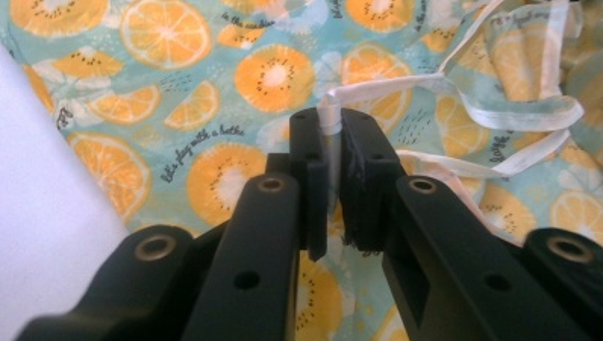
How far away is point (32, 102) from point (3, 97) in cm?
1.4

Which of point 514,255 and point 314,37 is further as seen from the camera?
point 314,37

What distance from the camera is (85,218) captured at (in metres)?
0.159

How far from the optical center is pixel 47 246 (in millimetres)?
152

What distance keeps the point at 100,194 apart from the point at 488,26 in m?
0.240

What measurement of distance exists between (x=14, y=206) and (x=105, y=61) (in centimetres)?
8.4

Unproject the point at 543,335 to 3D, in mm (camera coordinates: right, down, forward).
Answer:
(33, 22, 44)

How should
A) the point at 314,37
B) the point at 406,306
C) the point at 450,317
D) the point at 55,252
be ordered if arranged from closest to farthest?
the point at 450,317, the point at 406,306, the point at 55,252, the point at 314,37

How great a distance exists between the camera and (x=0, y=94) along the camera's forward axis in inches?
6.95

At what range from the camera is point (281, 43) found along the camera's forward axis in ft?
0.674

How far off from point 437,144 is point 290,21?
121 mm

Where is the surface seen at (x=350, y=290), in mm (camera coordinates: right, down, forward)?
(22, 54, 147)

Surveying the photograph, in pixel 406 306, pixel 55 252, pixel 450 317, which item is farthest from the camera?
pixel 55 252

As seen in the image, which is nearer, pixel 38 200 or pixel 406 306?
pixel 406 306

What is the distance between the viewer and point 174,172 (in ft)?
0.519

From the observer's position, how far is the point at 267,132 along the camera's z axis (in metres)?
0.179

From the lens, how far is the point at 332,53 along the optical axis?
0.679 ft

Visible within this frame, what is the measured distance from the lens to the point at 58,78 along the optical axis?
16.6cm

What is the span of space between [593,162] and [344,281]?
0.177 m

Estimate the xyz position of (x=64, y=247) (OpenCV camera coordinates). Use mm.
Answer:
(-110, 36, 153)

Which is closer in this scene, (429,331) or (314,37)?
(429,331)

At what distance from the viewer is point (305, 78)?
7.76 inches
